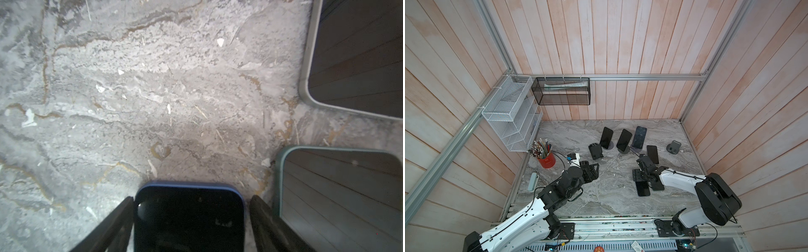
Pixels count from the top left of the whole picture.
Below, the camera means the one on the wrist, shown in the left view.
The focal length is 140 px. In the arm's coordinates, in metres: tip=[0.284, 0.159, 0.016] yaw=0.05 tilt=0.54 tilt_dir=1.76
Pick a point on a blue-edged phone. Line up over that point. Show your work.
Blue-edged phone: pixel (188, 218)
Where the gripper would land: (189, 204)
Gap right in the image ≈ 0.000 m
Gap up in the image ≈ -0.006 m
Image right, in the arm's axes = (cos(yaw), sin(yaw)) = (cos(0.05), sin(0.05)) = (0.999, 0.050)
Image up, in the arm's axes = (-sin(yaw), cos(yaw)) = (-0.050, 0.999)
Move = gap right * image right + gap up * image up = 0.000 * (0.999, 0.050) + (-0.006) * (-0.050, 0.999) = (0.000, -0.006) m
Target = tip + move = (0.284, 0.159) + (0.000, -0.006) = (0.284, 0.153) m
Length of the move = sqrt(0.000^2 + (-0.006)^2) = 0.006 m
Lined up before moving (within 0.02 m)? 0.006 < 0.02, so yes
